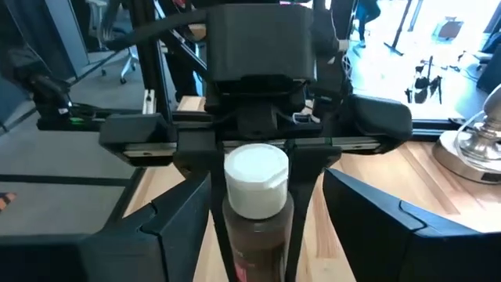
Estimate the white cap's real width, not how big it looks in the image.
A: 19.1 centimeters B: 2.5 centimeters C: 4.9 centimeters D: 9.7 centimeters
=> B
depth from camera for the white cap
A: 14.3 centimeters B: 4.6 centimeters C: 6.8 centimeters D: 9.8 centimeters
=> D
